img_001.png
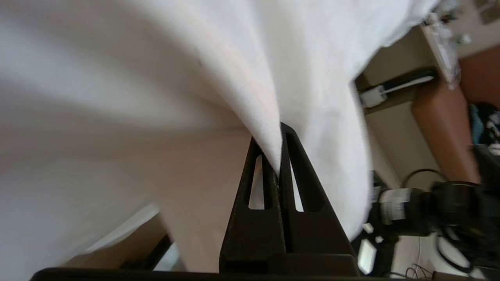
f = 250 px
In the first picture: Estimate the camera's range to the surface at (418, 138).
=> 1.34 m
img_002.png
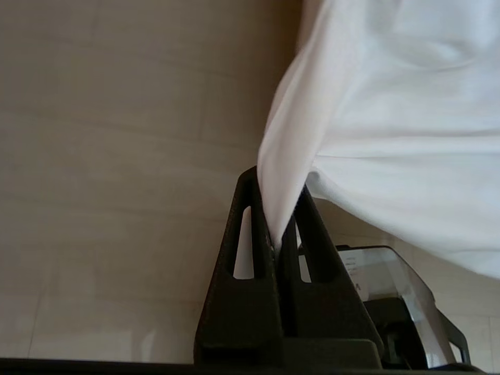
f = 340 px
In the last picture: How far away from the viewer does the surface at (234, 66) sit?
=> 0.89 m
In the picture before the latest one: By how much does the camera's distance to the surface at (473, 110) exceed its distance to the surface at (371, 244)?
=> 0.88 m
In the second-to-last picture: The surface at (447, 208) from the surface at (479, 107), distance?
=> 1.33 m
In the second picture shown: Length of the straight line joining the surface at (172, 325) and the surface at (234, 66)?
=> 0.66 m
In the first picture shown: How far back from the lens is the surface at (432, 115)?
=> 1.20 m
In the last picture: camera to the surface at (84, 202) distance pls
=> 0.72 m
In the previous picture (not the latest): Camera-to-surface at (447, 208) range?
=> 0.39 m
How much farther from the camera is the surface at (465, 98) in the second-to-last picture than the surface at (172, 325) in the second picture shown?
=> 0.61 m
